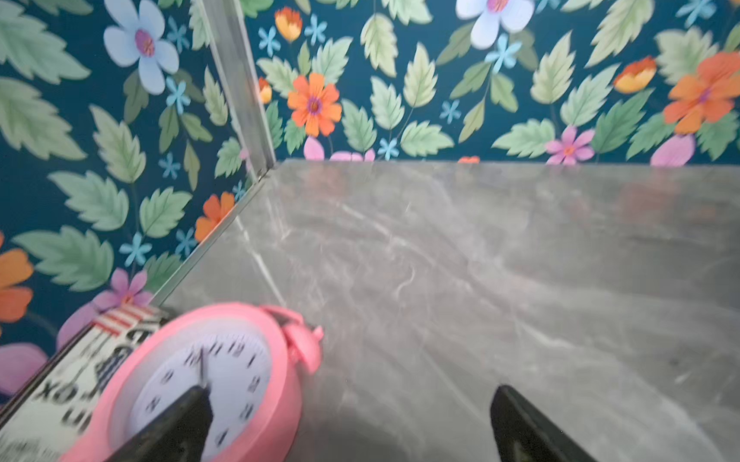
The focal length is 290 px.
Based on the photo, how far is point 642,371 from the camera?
19.6cm

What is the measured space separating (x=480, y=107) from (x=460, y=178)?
10.6cm

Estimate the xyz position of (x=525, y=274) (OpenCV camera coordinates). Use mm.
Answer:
(137, 37, 264)

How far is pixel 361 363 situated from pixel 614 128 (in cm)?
45.3

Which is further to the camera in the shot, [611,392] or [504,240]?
[504,240]

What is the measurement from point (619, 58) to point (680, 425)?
1.256ft

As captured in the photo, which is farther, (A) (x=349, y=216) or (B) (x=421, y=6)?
(B) (x=421, y=6)

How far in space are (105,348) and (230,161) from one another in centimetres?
33.6

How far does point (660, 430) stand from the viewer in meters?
0.170

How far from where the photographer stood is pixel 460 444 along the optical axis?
0.167 m

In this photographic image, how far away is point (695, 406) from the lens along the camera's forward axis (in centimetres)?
17.9

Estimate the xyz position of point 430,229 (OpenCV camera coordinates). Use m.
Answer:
(0.065, 0.000, 0.322)

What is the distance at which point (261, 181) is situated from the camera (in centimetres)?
44.0

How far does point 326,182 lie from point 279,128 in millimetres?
163

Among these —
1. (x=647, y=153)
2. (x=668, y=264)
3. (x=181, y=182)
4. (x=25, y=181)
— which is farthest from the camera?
(x=647, y=153)

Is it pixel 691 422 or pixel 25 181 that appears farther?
pixel 25 181

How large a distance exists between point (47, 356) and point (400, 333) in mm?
310

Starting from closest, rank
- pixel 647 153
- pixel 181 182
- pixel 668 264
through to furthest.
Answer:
pixel 668 264 < pixel 181 182 < pixel 647 153

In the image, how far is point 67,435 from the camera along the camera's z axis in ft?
0.473

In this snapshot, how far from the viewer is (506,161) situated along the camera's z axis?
464 mm

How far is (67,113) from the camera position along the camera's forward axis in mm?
246

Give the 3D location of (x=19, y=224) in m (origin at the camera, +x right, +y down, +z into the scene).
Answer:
(-0.283, -0.005, 0.219)

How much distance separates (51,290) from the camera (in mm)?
241
